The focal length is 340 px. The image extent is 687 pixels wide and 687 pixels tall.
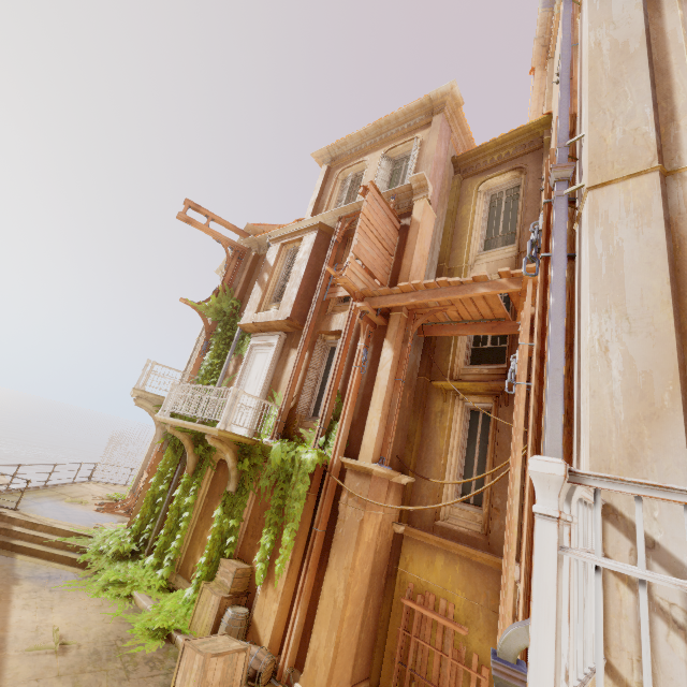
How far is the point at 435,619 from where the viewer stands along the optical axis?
714 cm

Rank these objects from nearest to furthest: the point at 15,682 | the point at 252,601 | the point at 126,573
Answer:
1. the point at 15,682
2. the point at 252,601
3. the point at 126,573

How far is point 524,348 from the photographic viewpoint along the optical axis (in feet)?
19.2

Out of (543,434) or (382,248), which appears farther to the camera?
(382,248)

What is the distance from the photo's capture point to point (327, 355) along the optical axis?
11.0m

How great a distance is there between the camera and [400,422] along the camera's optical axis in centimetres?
909

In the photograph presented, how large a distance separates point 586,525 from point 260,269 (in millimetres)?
14617

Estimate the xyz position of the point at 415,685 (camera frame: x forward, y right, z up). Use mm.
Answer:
(6871, 1449, -6839)

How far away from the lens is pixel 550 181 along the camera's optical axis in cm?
394

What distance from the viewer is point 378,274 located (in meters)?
9.77

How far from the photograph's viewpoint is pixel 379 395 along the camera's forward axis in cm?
828

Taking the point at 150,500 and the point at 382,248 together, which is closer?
the point at 382,248

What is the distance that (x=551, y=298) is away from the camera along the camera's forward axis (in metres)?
3.28

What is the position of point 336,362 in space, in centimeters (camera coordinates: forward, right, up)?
(956, -19, -52)

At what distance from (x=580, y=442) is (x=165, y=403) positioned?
36.8 ft

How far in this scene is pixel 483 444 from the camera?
865 cm

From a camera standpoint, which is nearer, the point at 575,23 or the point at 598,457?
the point at 598,457

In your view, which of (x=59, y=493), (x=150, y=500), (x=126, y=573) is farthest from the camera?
(x=59, y=493)

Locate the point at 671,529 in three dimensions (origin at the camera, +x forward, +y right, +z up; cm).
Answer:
(206, 197, -112)

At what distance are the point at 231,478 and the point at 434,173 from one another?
11.0m

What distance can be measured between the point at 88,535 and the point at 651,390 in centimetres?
1452

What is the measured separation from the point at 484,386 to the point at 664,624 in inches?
268

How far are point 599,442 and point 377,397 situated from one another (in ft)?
19.6
